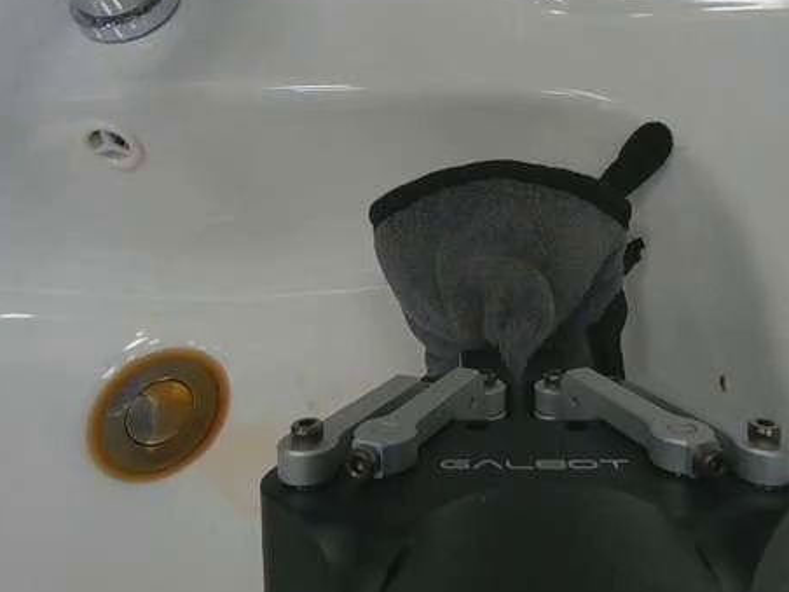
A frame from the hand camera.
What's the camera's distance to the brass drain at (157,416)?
The depth is 34.2 cm.
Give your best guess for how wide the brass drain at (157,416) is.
Something like 7.1 cm.
